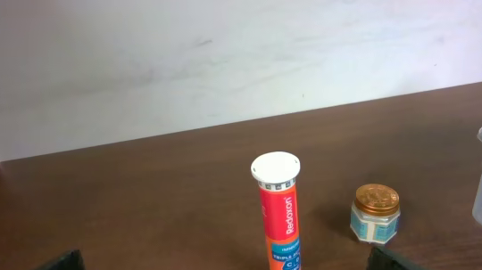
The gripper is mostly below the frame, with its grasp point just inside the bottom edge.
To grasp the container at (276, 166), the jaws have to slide right.
